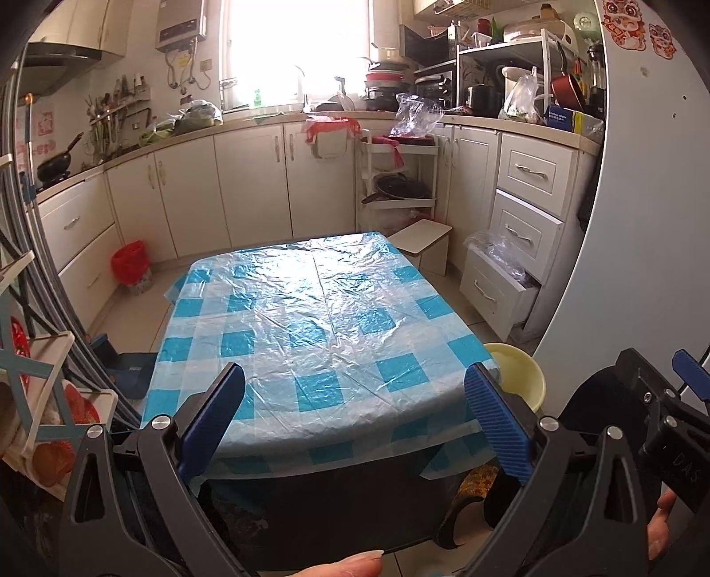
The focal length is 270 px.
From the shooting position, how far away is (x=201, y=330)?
408 mm

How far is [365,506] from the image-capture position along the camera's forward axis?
0.498 meters

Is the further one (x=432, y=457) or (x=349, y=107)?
(x=349, y=107)

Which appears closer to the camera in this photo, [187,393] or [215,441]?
[215,441]

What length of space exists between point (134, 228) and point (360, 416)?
167.2 centimetres

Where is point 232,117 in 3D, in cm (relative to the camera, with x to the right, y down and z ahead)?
(-82.1, -116.9, 147.0)

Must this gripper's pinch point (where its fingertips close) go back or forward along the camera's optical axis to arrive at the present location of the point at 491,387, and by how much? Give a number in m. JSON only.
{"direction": "back", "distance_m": 0.041}

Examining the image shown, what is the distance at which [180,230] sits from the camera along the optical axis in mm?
1318

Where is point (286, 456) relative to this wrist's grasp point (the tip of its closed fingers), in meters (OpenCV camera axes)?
(-0.079, 0.164, 0.144)

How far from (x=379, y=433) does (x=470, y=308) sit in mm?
940

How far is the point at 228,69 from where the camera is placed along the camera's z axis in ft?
4.279

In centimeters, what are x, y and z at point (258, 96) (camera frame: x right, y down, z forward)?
(-64.2, -129.5, 143.6)

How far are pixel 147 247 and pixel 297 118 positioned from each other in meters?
1.150

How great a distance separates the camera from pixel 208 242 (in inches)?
55.45

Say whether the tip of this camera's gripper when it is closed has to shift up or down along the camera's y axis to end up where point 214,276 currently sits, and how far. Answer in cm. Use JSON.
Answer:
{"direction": "up", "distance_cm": 6.1}

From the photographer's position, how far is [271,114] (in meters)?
1.410

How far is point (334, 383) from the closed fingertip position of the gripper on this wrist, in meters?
0.218

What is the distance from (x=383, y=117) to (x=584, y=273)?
4.014 ft

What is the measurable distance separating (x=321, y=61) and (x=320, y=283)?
1.803 metres

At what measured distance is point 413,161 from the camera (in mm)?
1370

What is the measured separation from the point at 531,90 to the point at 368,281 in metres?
0.918

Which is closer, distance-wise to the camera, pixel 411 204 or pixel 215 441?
pixel 215 441

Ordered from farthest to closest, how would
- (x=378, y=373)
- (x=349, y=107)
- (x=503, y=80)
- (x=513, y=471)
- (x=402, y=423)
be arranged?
(x=349, y=107) → (x=503, y=80) → (x=378, y=373) → (x=402, y=423) → (x=513, y=471)

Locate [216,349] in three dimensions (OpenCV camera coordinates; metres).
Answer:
(-0.209, 0.094, 0.375)

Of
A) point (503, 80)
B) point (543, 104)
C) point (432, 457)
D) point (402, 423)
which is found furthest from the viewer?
point (503, 80)

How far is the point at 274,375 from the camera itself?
1.116ft

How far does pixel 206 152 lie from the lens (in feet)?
3.717
